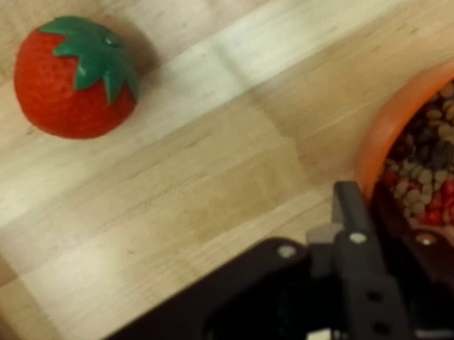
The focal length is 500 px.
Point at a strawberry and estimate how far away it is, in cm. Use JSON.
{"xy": [72, 57], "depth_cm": 16.9}
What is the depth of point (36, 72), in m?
0.170
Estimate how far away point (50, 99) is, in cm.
17.2
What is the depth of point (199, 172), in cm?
22.4
